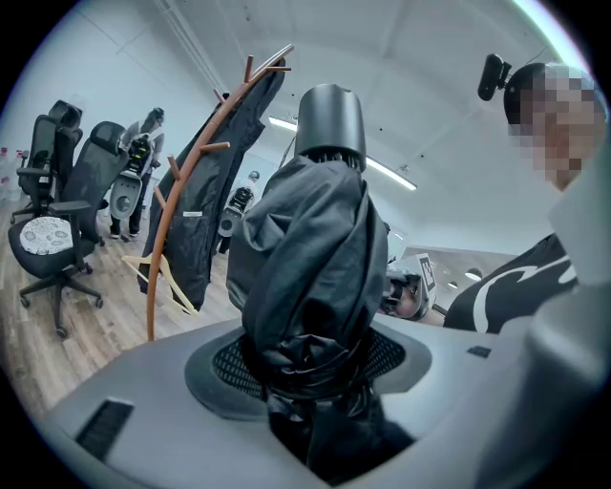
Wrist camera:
<question>For this image, determine the depth of the umbrella seen at (315, 248). (in inches)</question>
<answer>2.7</answer>
<question>For this image, determine the depth of the point at (360, 293). (in inches)</question>
<answer>2.8</answer>
<question>For this image, determine the depth of the point at (399, 148). (in inches)</question>
<answer>109.4</answer>
